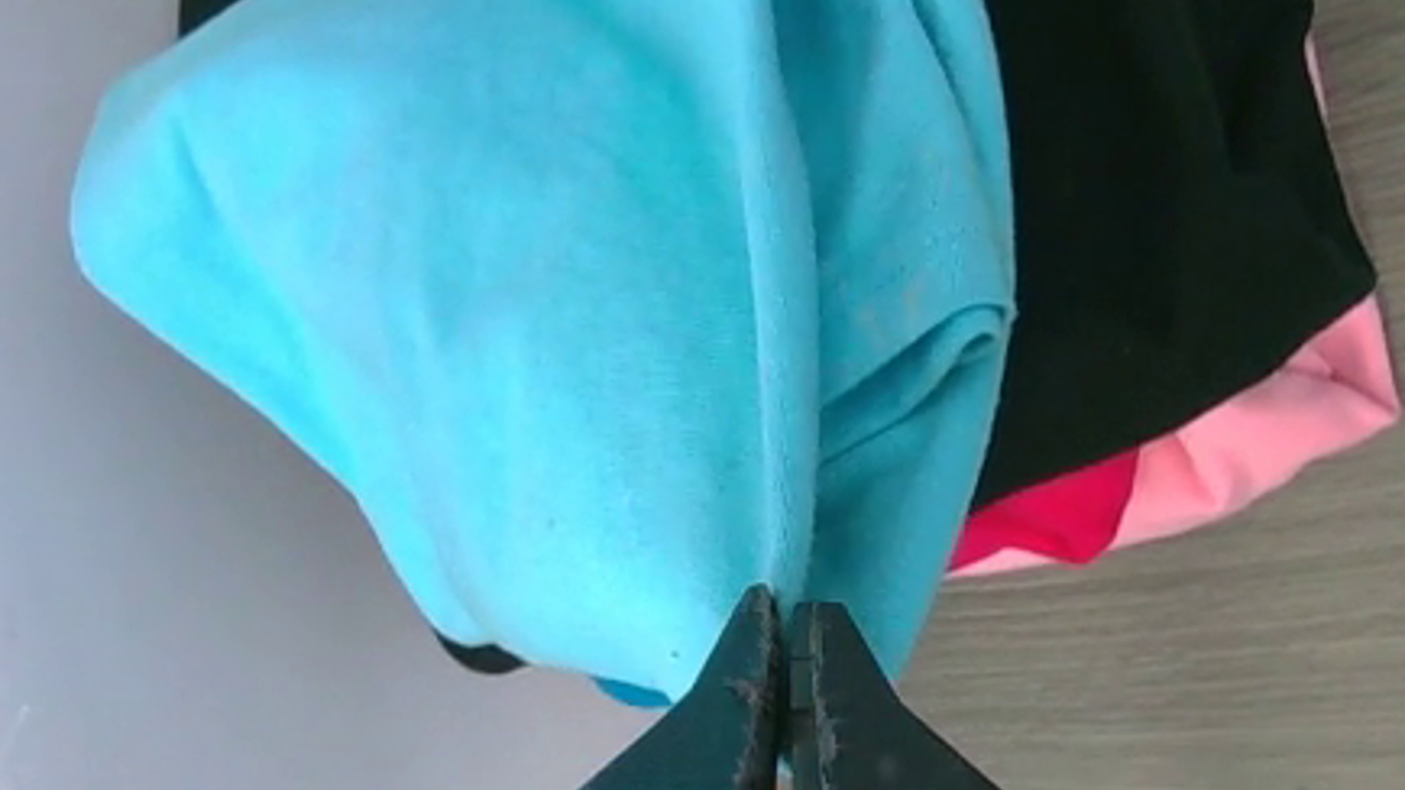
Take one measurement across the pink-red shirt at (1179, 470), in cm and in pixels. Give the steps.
Physical size ≈ 11.5 cm
Edges: (998, 571), (1386, 357)
Size in pixels = √((1386 − 998)² + (571 − 357)²) = 443 px
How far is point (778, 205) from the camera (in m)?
0.170
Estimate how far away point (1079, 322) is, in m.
0.217
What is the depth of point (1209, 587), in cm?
32.7
